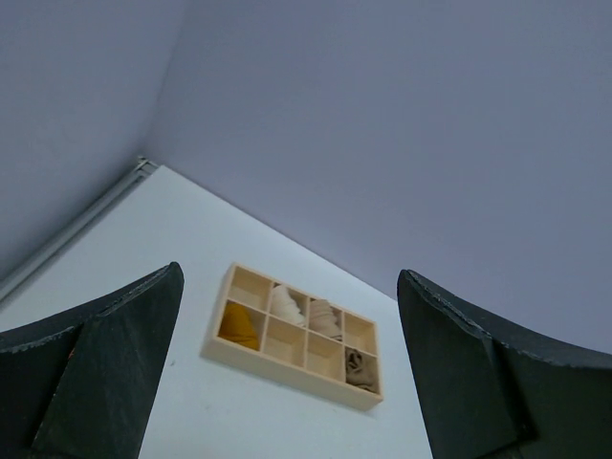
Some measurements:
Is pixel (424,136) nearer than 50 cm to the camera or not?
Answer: Nope.
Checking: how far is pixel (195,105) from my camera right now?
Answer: Approximately 72.0 cm.
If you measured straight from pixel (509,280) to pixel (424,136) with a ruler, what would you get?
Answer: Close to 39.7 cm.
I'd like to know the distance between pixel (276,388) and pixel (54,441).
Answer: Around 56.0 cm, point to point.
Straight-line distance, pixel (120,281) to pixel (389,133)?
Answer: 52.0 cm or so.
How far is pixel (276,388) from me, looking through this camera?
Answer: 59.7 cm from the camera.
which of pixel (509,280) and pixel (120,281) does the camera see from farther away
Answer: Pixel (509,280) is the farther one.
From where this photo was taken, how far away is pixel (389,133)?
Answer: It's about 67.6 cm away.
